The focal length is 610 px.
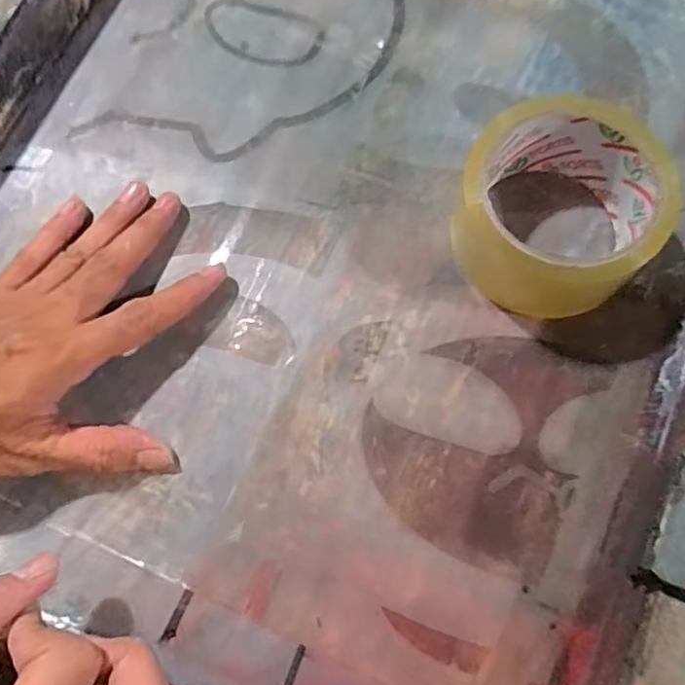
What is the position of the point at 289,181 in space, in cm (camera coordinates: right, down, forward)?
(-3.0, -9.1, 34.4)

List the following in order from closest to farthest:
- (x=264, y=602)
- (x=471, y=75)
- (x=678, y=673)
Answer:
(x=678, y=673) < (x=264, y=602) < (x=471, y=75)

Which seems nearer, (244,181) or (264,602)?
(264,602)

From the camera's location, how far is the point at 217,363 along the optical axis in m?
0.320

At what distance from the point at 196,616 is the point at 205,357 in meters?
0.126

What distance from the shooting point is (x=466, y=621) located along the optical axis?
0.277m

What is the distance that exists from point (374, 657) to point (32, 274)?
0.827 feet

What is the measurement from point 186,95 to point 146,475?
22.1cm

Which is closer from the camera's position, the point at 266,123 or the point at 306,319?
the point at 306,319

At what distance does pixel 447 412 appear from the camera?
30.4 centimetres

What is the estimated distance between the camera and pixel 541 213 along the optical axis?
328 mm

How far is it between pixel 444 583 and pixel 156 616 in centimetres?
13.5

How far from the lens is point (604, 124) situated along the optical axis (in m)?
0.290

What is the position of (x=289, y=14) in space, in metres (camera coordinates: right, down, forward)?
(-0.033, -0.202, 0.375)

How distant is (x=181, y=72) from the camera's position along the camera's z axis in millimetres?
367

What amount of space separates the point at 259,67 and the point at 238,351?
177mm

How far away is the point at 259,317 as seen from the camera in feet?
1.063

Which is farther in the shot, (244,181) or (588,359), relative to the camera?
(244,181)

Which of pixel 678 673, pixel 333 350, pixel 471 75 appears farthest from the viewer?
pixel 471 75

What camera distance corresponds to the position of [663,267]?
12.44 inches

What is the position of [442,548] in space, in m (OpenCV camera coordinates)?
(0.047, 0.098, 0.286)

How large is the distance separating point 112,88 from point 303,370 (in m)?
0.211

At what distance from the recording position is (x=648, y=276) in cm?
31.5
